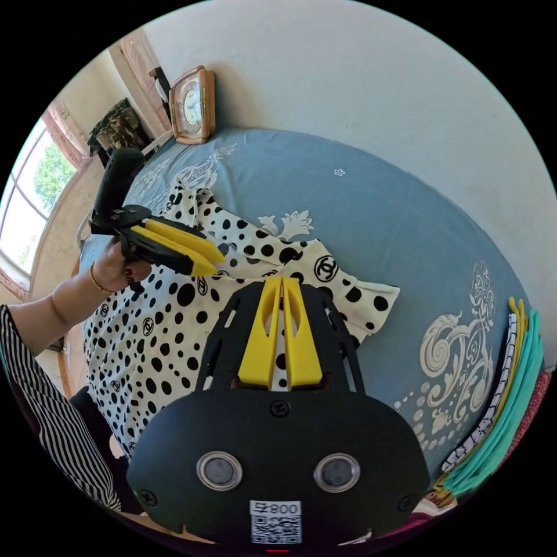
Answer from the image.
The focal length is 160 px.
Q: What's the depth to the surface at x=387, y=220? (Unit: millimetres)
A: 259 millimetres
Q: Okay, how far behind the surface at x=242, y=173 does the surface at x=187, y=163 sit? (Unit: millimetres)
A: 112 millimetres
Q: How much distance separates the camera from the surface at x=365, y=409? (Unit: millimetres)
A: 42 millimetres
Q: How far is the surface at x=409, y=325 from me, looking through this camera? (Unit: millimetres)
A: 200 millimetres
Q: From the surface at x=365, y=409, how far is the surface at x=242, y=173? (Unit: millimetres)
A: 497 millimetres
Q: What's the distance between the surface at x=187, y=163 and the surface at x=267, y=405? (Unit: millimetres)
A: 777 millimetres
